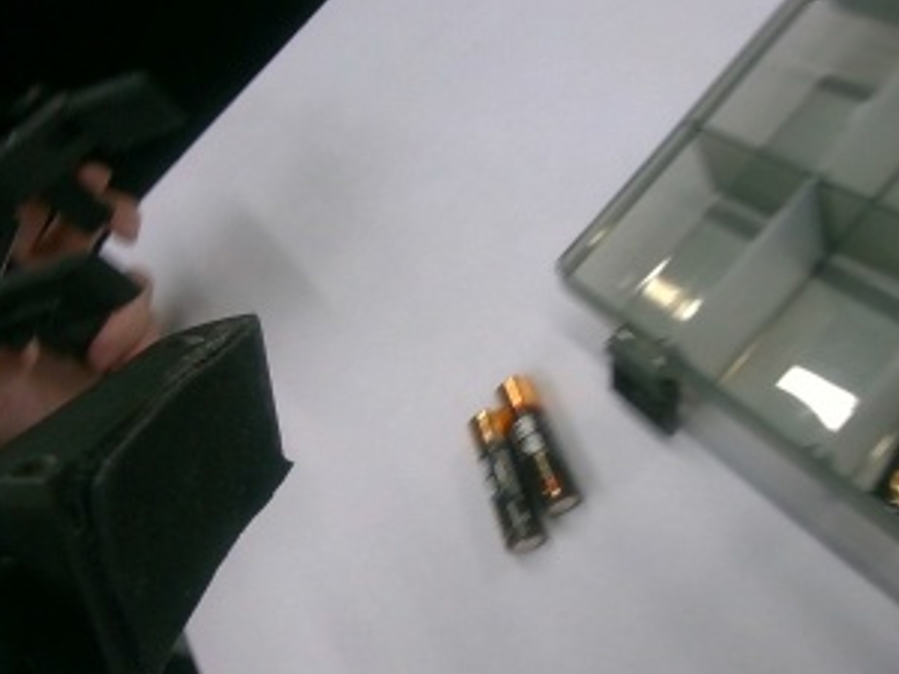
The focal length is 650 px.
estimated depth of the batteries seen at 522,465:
21.6 cm
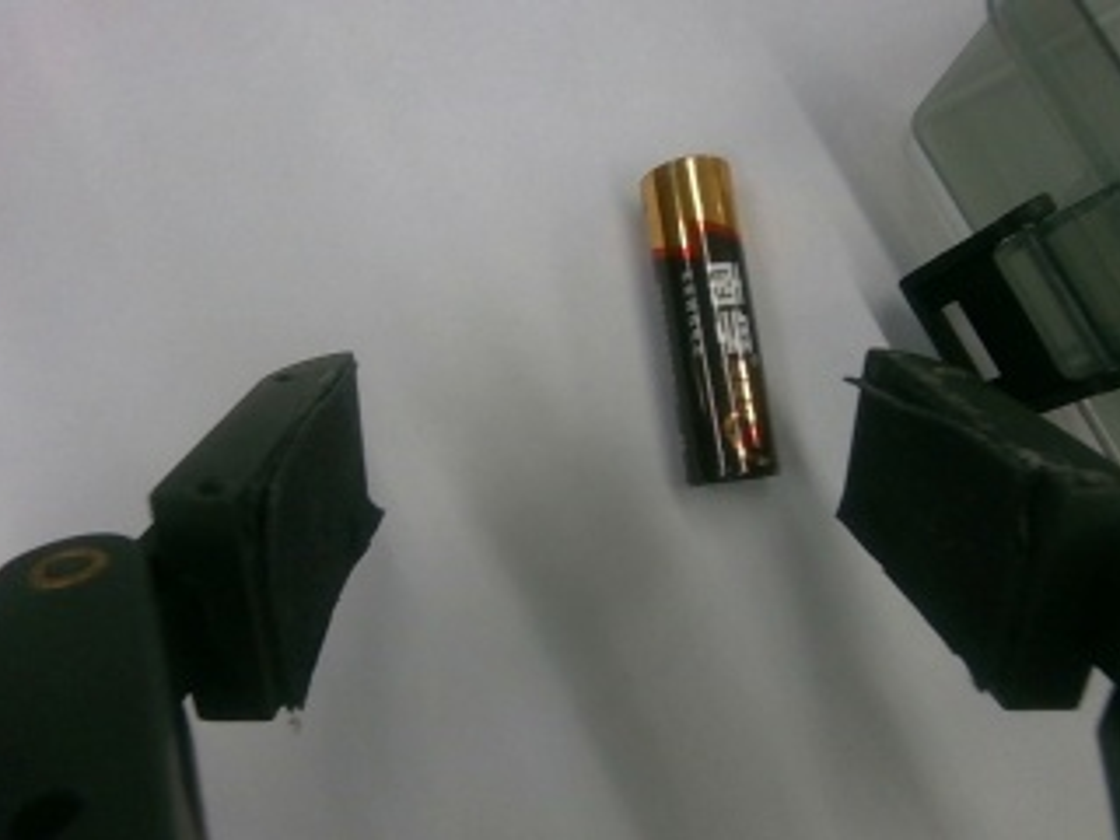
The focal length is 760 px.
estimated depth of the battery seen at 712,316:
11.2 cm
